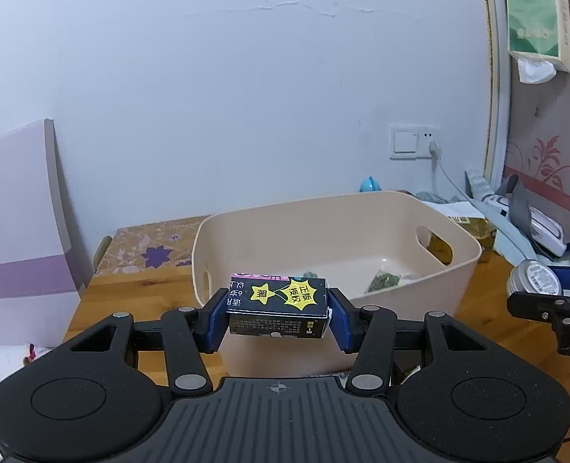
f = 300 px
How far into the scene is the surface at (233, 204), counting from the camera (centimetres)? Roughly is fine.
68cm.

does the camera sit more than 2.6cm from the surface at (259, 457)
Yes.

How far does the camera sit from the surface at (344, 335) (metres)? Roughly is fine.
0.11m.

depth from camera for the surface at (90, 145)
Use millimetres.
534mm.

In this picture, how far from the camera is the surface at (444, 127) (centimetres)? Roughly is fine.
72cm.

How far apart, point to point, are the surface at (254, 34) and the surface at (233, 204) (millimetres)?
385mm.

